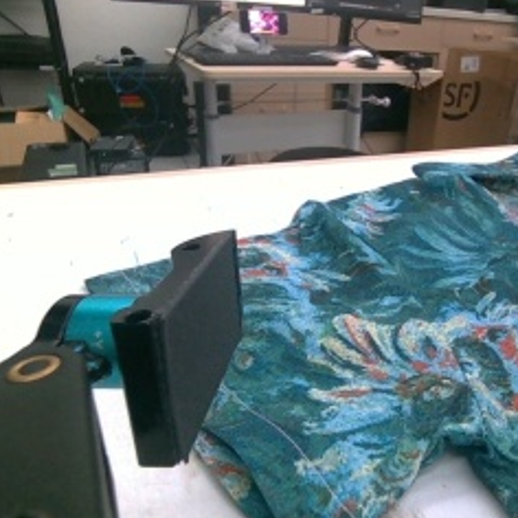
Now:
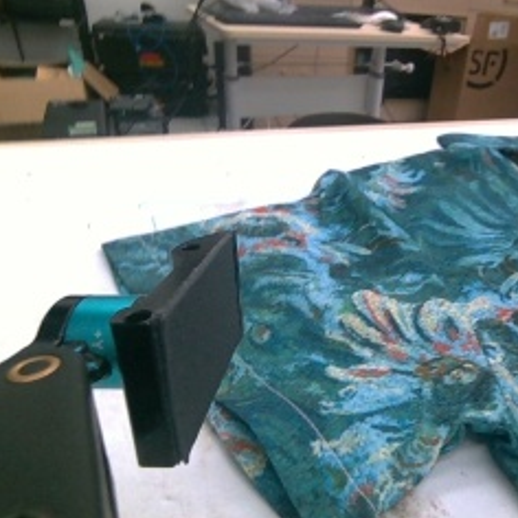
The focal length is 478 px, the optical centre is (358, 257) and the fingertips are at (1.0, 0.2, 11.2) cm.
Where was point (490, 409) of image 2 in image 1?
[468, 421]
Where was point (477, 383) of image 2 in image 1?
[455, 397]
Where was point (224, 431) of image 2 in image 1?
[209, 456]
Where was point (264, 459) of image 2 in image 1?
[249, 481]
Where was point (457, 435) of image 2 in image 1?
[437, 448]
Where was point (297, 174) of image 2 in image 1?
[276, 206]
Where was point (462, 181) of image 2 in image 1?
[437, 207]
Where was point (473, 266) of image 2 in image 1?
[449, 288]
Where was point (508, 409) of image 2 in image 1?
[485, 420]
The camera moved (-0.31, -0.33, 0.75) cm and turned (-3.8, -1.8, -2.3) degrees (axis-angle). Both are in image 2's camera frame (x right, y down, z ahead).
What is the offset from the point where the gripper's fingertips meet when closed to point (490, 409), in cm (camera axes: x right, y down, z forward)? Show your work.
In image 1: (468, 421)
Lens distortion: small
With the camera's turn undone = (468, 421) rotated by (3.8, 1.8, 2.3) degrees = (476, 392)
Parallax in y = 392 − 409 = -17 px
Pixels from centre = 392 − 257 = 135 px
Depth = (focal length × move down − pixels from centre × move ahead) / parallax = (478 × (-0.33) − 135 × 0.75) / (-17) = (-157.74 − 101.25) / (-17) = -258.99 / (-17) = 15.2 cm
Right of the camera = (x − centre x) × depth / focal length = (490 − 358) × 15.2 / 478 = 4.2 cm
Down from the camera = (y − centre y) × depth / focal length = (409 − 257) × 15.2 / 478 = 4.8 cm
From the fingertips = (right, down, depth) − fingertips = (4.2, 4.8, 15.2) − (1.0, 0.2, 11.2) = (3.2, 4.6, 4.0) cm
Would closing now pinch that exact spot? no
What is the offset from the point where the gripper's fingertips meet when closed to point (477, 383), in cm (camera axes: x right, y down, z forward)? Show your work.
In image 1: (455, 397)
Lens distortion: small
With the camera's turn undone = (455, 397) rotated by (3.8, 1.8, 2.3) degrees = (464, 368)
Parallax in y = 368 − 383 = -15 px
Pixels from centre = 368 − 257 = 111 px
Depth = (focal length × move down − pixels from centre × move ahead) / parallax = (478 × (-0.33) − 111 × 0.75) / (-15) = (-157.74 − 83.25) / (-15) = -240.99 / (-15) = 16.1 cm
Right of the camera = (x − centre x) × depth / focal length = (477 − 358) × 16.1 / 478 = 4.0 cm
Down from the camera = (y − centre y) × depth / focal length = (383 − 257) × 16.1 / 478 = 4.2 cm
From the fingertips = (right, down, depth) − fingertips = (4.0, 4.2, 16.1) − (1.0, 0.2, 11.2) = (3.0, 4.0, 4.9) cm
Would closing now pinch that exact spot? no
